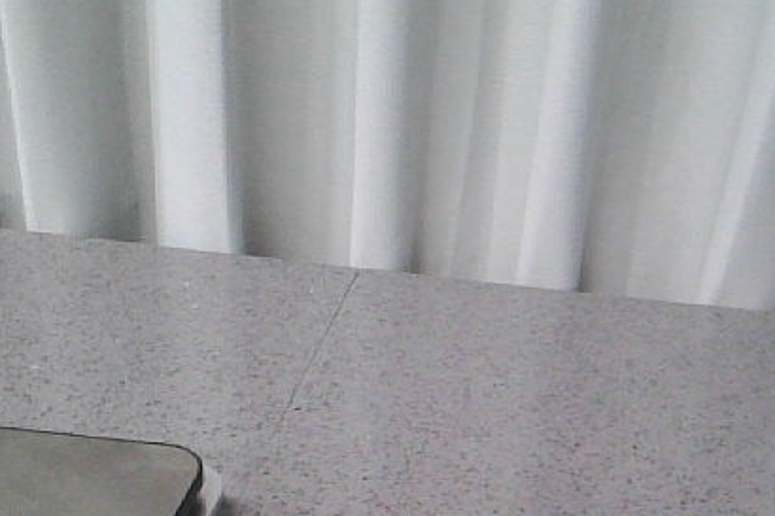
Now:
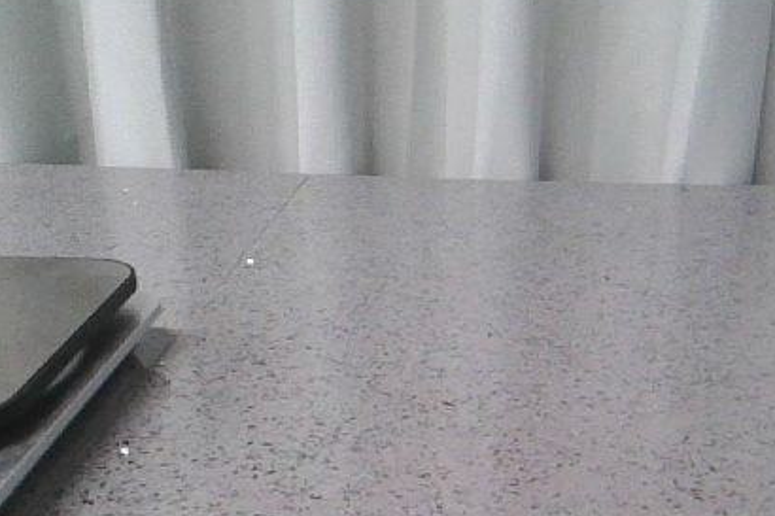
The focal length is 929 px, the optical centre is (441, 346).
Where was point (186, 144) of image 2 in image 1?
[243, 222]
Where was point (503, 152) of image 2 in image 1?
[546, 262]
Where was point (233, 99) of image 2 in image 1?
[291, 188]
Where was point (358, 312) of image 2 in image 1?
[399, 484]
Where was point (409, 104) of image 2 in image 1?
[459, 207]
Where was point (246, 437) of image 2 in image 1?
out of view
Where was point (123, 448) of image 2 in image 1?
out of view
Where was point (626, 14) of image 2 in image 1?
[677, 142]
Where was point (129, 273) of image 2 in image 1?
[197, 468]
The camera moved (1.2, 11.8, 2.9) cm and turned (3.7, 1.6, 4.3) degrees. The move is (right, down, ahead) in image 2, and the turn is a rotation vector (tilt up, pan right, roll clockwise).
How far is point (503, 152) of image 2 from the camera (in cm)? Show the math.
Match in image 1: (546, 262)
Lens distortion: small
Without the rotation = (546, 262) rotated by (-3.7, -1.6, -4.3) degrees = (515, 316)
Shift in y = 316 - 152 = 164 px
Pixels from centre = 316 - 346 = -30 px
Depth = (focal length · move down - pixels from centre · move ahead) / shift = (929 · 11.8 - (-30) · 2.9) / 164 = (10962.2 - (-87)) / 164 = 11049.2 / 164 = 67.4 cm
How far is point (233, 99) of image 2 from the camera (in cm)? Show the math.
Match in image 1: (291, 188)
Lens distortion: small
Without the rotation = (291, 188) rotated by (-3.7, -1.6, -4.3) degrees = (256, 261)
Shift in y = 261 - 99 = 162 px
Pixels from centre = 261 - 346 = -85 px
Depth = (focal length · move down - pixels from centre · move ahead) / shift = (929 · 11.8 - (-85) · 2.9) / 162 = (10962.2 - (-246.5)) / 162 = 11208.7 / 162 = 69.2 cm
